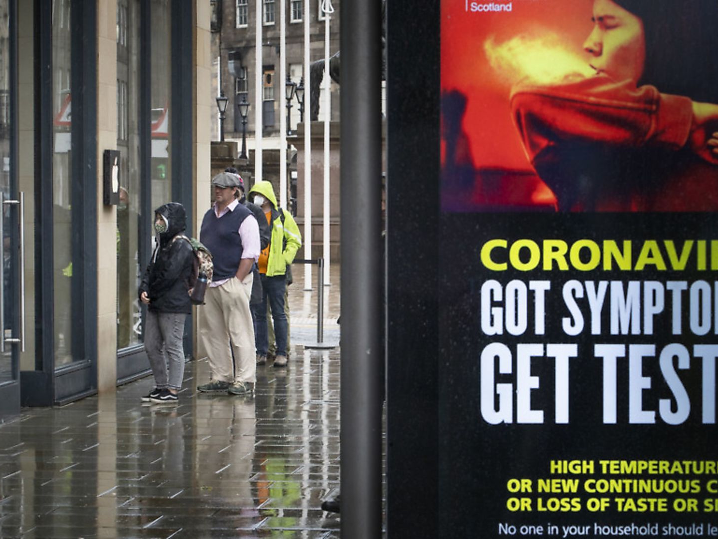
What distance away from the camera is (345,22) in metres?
3.13

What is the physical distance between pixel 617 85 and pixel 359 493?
1.13 metres

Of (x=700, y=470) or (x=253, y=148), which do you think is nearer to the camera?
(x=700, y=470)

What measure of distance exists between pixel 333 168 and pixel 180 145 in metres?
25.8

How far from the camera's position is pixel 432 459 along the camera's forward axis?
10.2 ft

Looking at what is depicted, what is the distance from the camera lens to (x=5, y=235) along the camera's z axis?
10926mm

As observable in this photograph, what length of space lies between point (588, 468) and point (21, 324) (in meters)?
8.63

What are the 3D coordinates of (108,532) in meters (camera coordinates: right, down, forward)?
(-1.26, 1.32, 6.76)

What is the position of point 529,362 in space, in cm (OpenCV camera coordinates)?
(40, 21, 308)

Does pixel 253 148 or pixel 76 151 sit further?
pixel 253 148

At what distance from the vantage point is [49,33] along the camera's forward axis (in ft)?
38.3

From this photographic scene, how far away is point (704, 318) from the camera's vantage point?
306 cm

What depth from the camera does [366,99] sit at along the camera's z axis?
3110 millimetres

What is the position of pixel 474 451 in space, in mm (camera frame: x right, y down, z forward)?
(269, 424, 3113)

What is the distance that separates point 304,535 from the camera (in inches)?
261

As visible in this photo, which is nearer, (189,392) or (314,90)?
(189,392)

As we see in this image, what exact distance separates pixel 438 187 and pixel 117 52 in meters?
10.8

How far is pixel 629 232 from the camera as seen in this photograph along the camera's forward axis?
308 cm

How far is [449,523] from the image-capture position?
3.13 meters

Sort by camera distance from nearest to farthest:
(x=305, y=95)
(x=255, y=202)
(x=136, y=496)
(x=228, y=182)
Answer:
1. (x=136, y=496)
2. (x=228, y=182)
3. (x=255, y=202)
4. (x=305, y=95)

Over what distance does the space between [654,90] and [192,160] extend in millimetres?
12694

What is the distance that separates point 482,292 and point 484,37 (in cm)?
59

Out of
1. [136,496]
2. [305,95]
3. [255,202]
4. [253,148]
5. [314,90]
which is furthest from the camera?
[253,148]
